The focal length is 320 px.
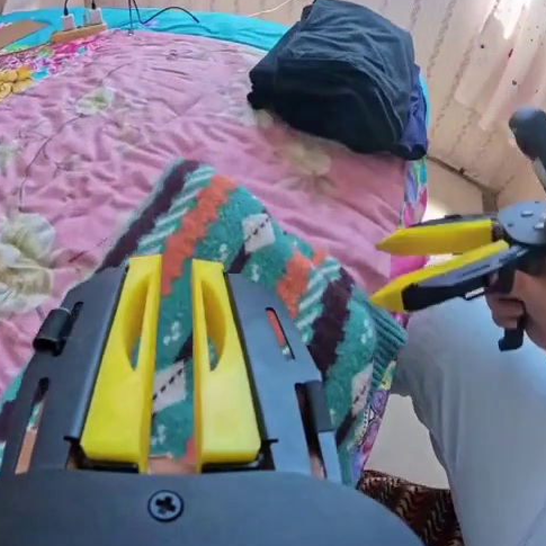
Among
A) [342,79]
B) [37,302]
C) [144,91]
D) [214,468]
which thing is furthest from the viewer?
[144,91]

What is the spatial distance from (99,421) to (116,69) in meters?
0.76

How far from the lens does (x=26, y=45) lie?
2.134ft

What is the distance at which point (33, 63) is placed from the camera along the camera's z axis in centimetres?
58.6

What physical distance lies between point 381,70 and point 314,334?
41.7 centimetres

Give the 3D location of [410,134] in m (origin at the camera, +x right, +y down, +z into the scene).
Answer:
(0.228, -0.209, 0.463)

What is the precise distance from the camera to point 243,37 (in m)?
0.72

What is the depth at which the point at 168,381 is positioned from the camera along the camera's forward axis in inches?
9.74

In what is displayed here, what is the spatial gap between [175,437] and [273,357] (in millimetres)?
205

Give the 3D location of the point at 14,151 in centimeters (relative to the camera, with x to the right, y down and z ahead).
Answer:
(-42.2, -20.9, 38.1)

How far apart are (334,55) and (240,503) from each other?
1.667ft

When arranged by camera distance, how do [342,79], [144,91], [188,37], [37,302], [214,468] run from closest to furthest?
[214,468]
[37,302]
[342,79]
[144,91]
[188,37]

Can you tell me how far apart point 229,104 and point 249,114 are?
0.05m

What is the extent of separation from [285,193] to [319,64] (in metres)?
0.20

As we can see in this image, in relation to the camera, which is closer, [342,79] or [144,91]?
[342,79]

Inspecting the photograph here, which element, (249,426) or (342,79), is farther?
(342,79)

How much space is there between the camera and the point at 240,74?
0.60 m

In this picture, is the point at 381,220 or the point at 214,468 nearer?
the point at 214,468

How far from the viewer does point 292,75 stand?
424 mm

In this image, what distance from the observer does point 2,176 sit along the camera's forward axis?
0.35 metres

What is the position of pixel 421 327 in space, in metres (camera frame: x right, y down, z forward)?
(0.187, 0.066, 0.380)

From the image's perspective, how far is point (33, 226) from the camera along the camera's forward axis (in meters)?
0.33

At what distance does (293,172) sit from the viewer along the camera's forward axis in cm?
45.1
